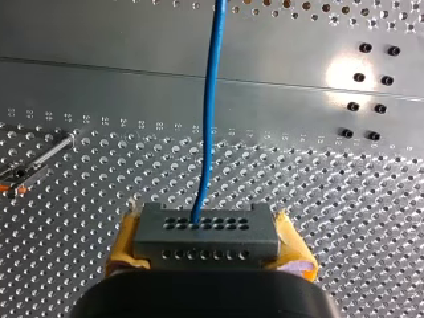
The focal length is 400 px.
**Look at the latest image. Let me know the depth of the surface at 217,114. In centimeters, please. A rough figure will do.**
Approximately 44 cm.

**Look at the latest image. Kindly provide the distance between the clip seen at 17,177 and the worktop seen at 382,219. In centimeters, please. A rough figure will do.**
Approximately 40 cm.

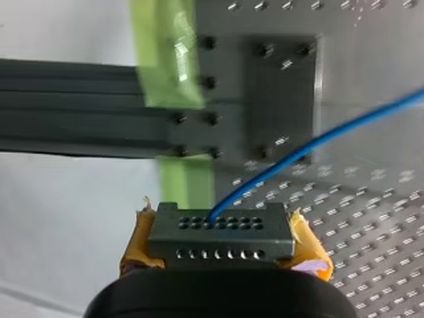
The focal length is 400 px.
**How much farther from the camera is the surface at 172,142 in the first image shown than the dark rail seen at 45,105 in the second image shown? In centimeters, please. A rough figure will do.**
7 cm.

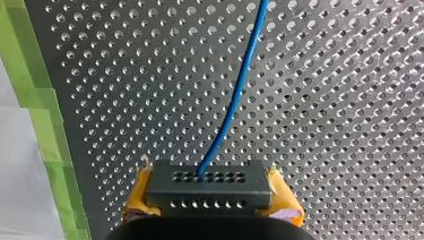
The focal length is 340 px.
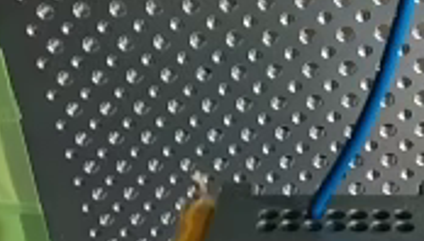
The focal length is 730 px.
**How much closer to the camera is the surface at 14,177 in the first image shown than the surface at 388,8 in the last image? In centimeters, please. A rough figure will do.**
7 cm.

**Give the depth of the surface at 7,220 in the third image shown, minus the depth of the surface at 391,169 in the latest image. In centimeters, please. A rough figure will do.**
12 cm.

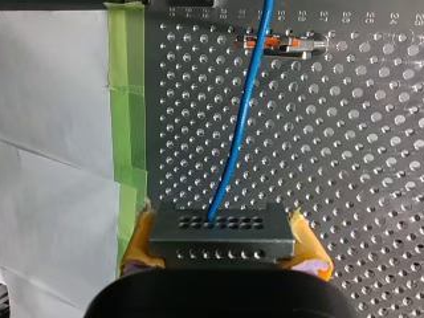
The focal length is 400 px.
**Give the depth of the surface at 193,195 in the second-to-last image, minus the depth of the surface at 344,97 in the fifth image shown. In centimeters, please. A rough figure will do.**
7 cm.

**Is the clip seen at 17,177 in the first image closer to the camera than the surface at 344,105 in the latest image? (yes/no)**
Yes.

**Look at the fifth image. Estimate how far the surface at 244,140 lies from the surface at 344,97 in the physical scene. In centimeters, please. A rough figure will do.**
Approximately 11 cm.

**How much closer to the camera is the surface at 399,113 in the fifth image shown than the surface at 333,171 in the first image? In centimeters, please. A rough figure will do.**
10 cm.

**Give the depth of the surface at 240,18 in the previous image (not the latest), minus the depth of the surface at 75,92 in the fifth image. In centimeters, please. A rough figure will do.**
-13 cm.

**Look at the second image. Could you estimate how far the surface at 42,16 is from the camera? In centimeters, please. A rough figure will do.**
Approximately 34 cm.

